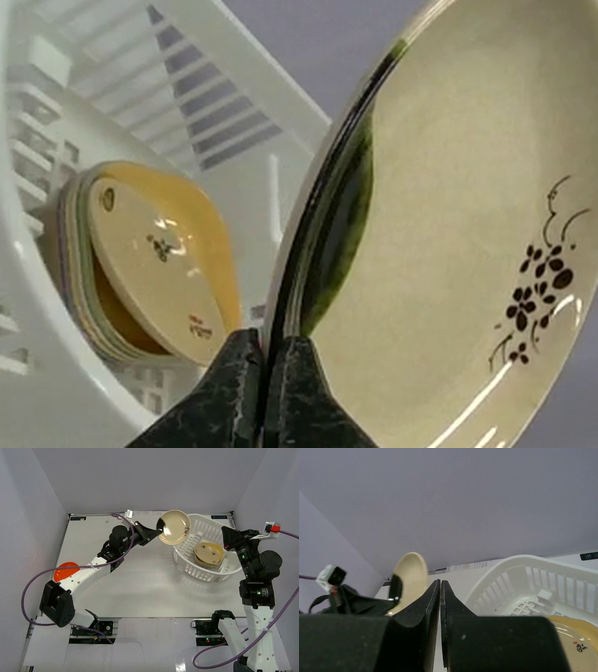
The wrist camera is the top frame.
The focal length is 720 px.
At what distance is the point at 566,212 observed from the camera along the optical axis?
0.719 ft

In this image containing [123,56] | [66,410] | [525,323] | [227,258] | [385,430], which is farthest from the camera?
[227,258]

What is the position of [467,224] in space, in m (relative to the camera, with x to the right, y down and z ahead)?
(0.045, 0.000, 0.193)

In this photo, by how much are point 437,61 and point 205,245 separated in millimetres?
432

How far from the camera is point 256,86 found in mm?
570

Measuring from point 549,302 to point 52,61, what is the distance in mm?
403

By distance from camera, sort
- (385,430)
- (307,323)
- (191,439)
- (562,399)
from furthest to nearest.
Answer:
(562,399)
(385,430)
(307,323)
(191,439)

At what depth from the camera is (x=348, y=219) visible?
159 millimetres

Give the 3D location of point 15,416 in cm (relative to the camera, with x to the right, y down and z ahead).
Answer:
(-14.2, 9.6, 35.2)

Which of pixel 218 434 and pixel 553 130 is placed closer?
pixel 218 434

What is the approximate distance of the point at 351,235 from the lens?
0.162 m

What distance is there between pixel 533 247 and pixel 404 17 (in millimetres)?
526

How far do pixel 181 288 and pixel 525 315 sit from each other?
1.164ft

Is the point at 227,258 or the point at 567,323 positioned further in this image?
the point at 227,258

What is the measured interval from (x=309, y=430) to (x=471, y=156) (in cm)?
11.2

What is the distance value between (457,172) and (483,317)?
51 millimetres

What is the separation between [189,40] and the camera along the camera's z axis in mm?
524

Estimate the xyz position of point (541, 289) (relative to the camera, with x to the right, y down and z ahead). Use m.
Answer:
(0.076, 0.021, 0.223)

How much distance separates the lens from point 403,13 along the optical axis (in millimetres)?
700

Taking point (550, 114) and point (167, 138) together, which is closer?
point (550, 114)

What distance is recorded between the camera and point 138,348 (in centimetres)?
46.2

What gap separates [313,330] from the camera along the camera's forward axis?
0.163 metres

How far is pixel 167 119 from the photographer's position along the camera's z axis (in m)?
0.590
